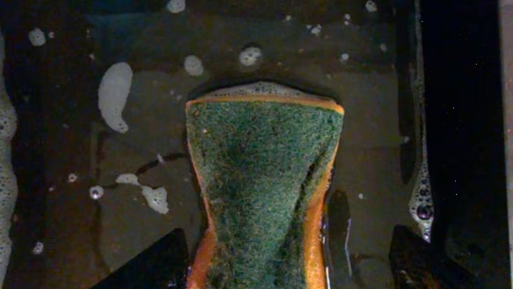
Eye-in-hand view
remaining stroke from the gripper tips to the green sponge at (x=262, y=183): 0.5 inches.
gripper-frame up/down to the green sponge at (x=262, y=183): Up by 0.6 inches.
